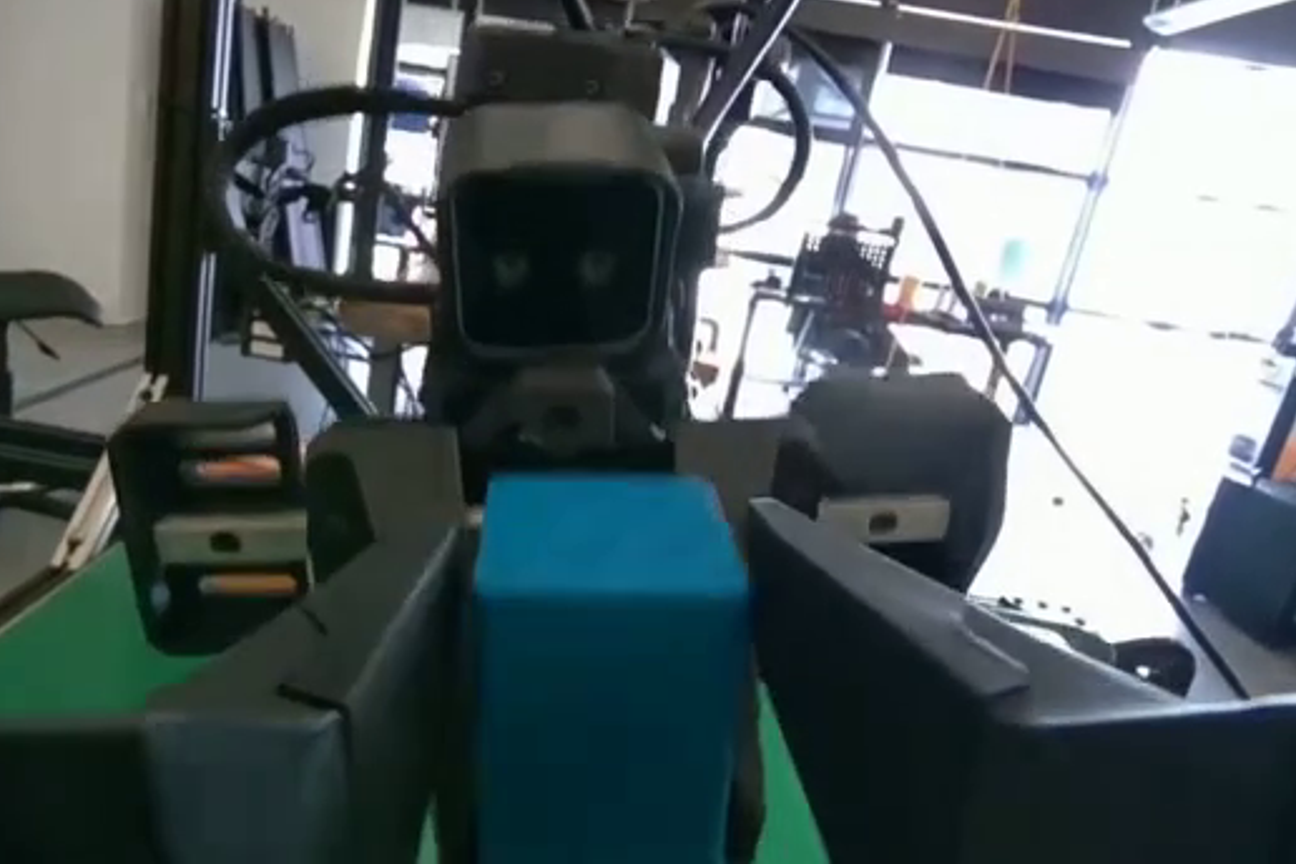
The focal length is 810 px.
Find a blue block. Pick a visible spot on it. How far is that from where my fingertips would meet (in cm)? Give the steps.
Where the fingertips would meet: pixel (614, 540), depth: about 10.9 cm
Blue block: pixel (611, 578), depth: about 9.5 cm
Ahead = object depth - fingertip depth = 9.5 - 10.9 = -1.4 cm
Right of the fingertips: about -0.2 cm
Down from the fingertips: about 0.2 cm
Distance = sqrt(ahead^2 + right^2 + down^2) = sqrt((-1.4)^2 + (-0.2)^2 + 0.2^2) = 1.4 cm
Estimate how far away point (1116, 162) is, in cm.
346.5
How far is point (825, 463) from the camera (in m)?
0.166
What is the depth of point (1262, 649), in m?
2.718
